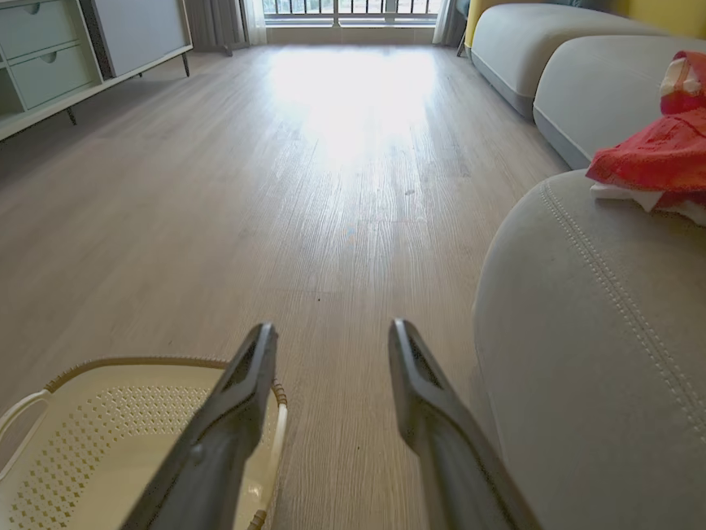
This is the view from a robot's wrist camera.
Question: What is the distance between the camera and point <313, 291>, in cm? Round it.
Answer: 83 cm

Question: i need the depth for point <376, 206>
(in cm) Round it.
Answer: 113 cm

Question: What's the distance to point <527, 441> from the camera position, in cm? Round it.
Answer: 39 cm

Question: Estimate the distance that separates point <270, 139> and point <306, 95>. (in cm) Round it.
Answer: 65 cm

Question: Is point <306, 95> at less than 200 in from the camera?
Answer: yes

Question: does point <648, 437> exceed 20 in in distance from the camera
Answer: no

